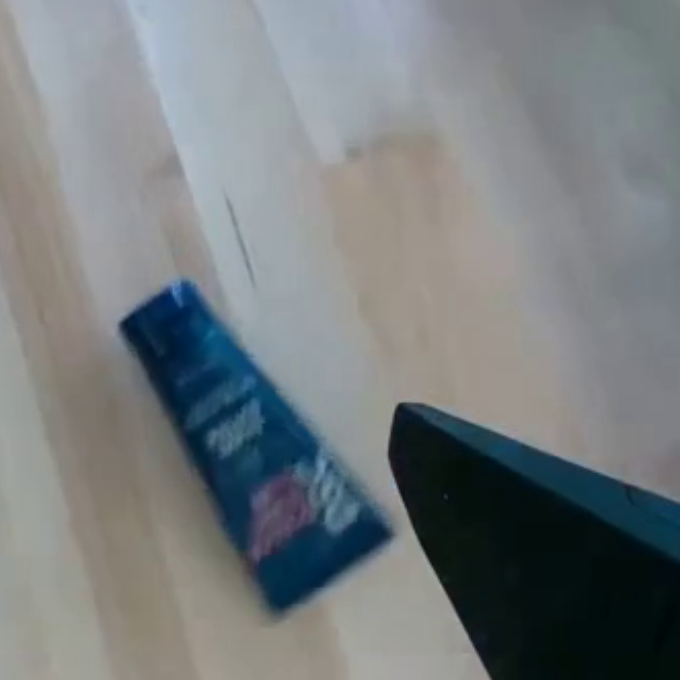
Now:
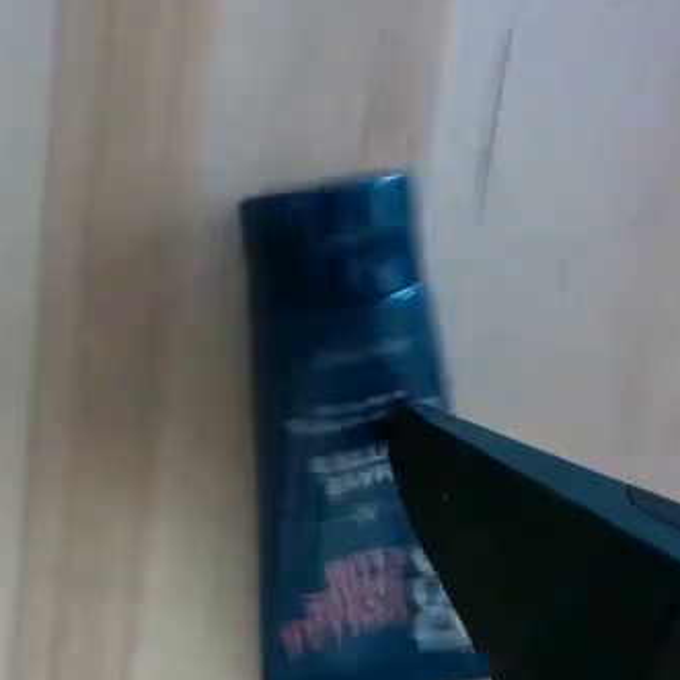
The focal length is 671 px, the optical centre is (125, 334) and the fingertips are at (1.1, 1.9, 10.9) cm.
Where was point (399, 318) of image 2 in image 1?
[216, 348]
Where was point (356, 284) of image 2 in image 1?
[179, 335]
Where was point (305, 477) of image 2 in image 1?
[214, 451]
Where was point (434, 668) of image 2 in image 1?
[349, 541]
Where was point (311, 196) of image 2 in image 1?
[148, 308]
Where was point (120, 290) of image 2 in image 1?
[85, 402]
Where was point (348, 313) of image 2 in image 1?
[184, 353]
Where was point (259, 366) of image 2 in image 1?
[165, 404]
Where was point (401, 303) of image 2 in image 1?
[213, 340]
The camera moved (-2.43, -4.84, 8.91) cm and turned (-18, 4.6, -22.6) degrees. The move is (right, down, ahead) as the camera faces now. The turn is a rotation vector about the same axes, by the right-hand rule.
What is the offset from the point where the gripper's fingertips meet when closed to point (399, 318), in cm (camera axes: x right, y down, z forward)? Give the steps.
Same point in image 1: (216, 348)
Lens distortion: small
With the camera's turn undone = (216, 348) rotated by (18, -4.6, 22.6) degrees = (194, 163)
Parallax in x = 194 − 399 = -205 px
Pixels from centre = 194 − 125 = 69 px
Depth = (focal length × move right − pixels from centre × move ahead) / parallax = (671 × (-2.43) − 69 × 8.91) / (-205) = (-1630.53 − 614.79) / (-205) = -2245.32 / (-205) = 11.0 cm
Right of the camera = (x − centre x) × depth / focal length = (399 − 125) × 11.0 / 671 = 4.5 cm
Down from the camera = (y − centre y) × depth / focal length = (318 − 334) × 11.0 / 671 = -0.3 cm
Offset = (right, down, depth) − fingertips = (4.5, -0.3, 11.0) − (1.1, 1.9, 10.9) = (3.4, -2.2, 0.1) cm
If I closed now, would that point be between the fingertips? no
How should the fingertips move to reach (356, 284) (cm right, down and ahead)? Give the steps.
Same point in image 1: (179, 335)
Lens distortion: small
With the camera's turn undone = (179, 335) rotated by (18, -4.6, 22.6) degrees = (165, 134)
Parallax in x = 165 − 356 = -191 px
Pixels from centre = 165 − 125 = 40 px
Depth = (focal length × move right − pixels from centre × move ahead) / parallax = (671 × (-2.43) − 40 × 8.91) / (-191) = (-1630.53 − 356.4) / (-191) = -1986.93 / (-191) = 10.4 cm
Right of the camera = (x − centre x) × depth / focal length = (356 − 125) × 10.4 / 671 = 3.6 cm
Down from the camera = (y − centre y) × depth / focal length = (284 − 334) × 10.4 / 671 = -0.8 cm
Offset = (right, down, depth) − fingertips = (3.6, -0.8, 10.4) − (1.1, 1.9, 10.9) = (2.5, -2.7, -0.5) cm
If I closed now, would that point be between the fingertips? no
